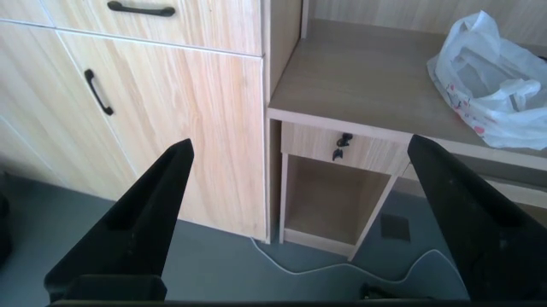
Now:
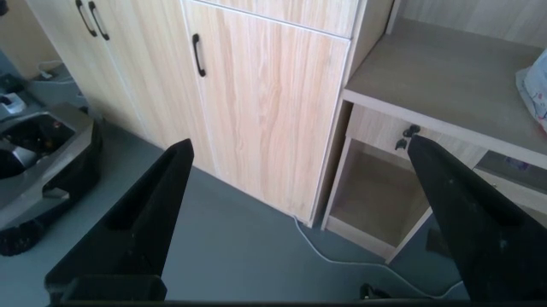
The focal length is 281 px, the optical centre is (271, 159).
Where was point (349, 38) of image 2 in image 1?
[261, 56]
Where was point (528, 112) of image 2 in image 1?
[444, 101]
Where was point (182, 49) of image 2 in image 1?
[77, 89]
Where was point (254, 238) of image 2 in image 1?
[212, 270]
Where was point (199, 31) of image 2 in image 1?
[91, 66]
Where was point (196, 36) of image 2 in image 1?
[88, 72]
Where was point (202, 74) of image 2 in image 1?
[110, 112]
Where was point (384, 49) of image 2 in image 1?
[302, 56]
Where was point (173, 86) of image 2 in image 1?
[80, 129]
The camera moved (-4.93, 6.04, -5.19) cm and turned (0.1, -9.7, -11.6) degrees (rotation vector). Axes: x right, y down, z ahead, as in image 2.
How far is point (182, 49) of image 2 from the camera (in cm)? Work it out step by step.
In image 1: (77, 89)
Lens distortion: small
Corrected for the turn = (77, 89) rotated by (-0.1, 9.7, 11.6) degrees = (156, 66)
Shift in x = 156 − 182 = -26 px
Pixels from centre = 156 − 271 = -115 px
Depth = (focal length × move right − pixels from centre × move ahead) ÷ shift = (281 × (-4.93) − (-115) × (-5.19)) ÷ (-26) = (-1385.33 − 596.85) ÷ (-26) = -1982.18 ÷ (-26) = 76.2 cm
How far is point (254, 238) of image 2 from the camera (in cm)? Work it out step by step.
In image 1: (212, 270)
Lens distortion: small
Corrected for the turn = (212, 270) rotated by (-0.1, 9.7, 11.6) degrees = (240, 259)
Shift in y = 259 − 238 = 21 px
Pixels from centre = 259 − 159 = 100 px
Depth = (focal length × move down − pixels from centre × move ahead) ÷ shift = (281 × 6.04 − 100 × (-5.19)) ÷ 21 = (1697.24 − (-519)) ÷ 21 = 2216.24 ÷ 21 = 105.5 cm
